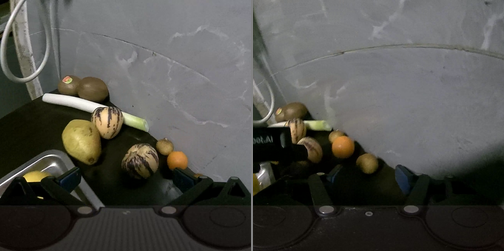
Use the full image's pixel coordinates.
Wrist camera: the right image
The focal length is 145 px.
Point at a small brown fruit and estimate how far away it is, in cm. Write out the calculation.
Location: (367, 163)
Endpoints: (360, 170), (375, 156)
Size in pixels = sqrt((375 - 360)^2 + (170 - 156)^2) = 21 px
Physical size: about 2.5 cm
Depth = focal length * physical size / size in pixels = 145 * 2.5 / 21 = 17.3 cm
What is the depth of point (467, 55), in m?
0.049
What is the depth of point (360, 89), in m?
0.130
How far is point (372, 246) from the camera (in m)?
0.036
